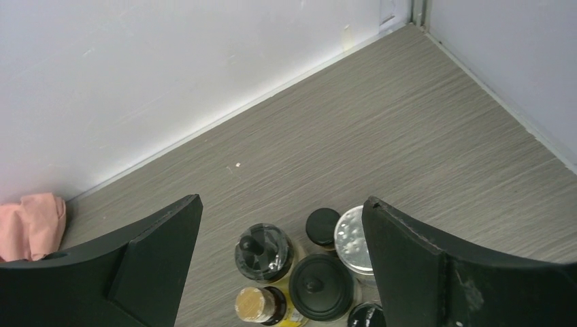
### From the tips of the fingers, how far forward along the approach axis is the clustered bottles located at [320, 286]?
1.0 cm

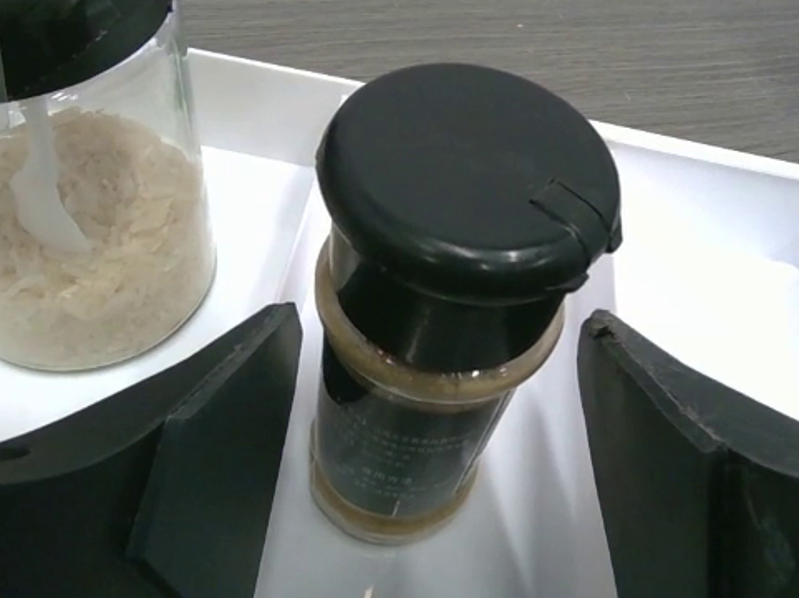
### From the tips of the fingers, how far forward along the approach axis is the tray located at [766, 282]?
5.7 cm

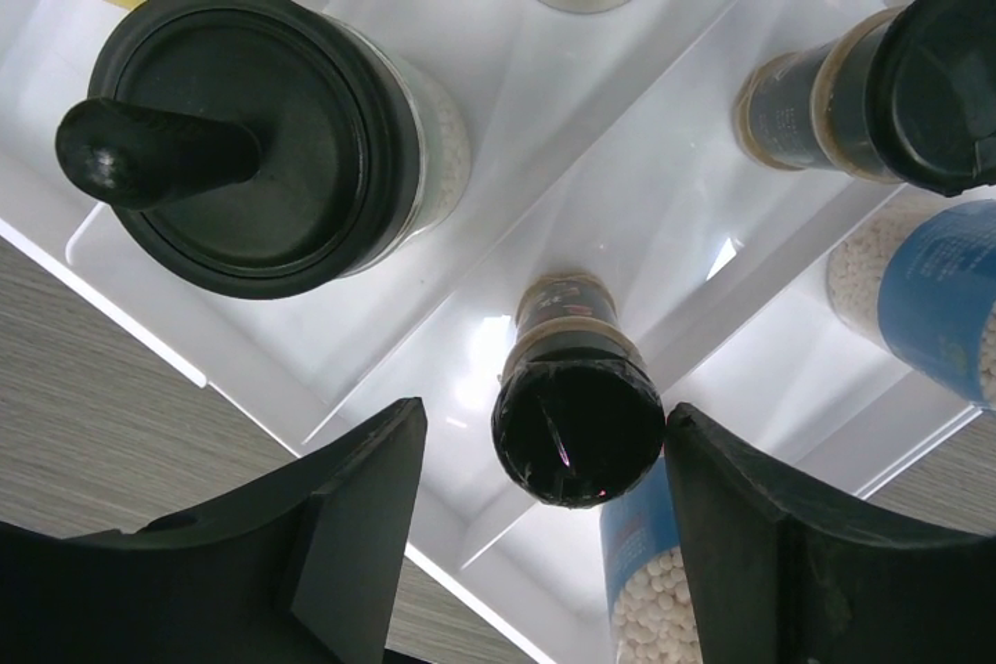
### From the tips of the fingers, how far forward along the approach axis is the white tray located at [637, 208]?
10.3 cm

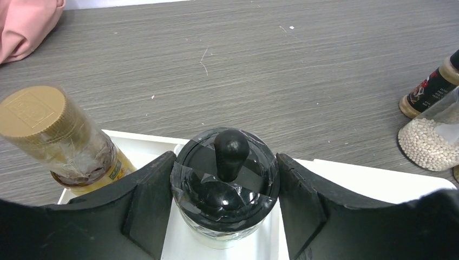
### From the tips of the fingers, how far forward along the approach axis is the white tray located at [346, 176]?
3.0 cm

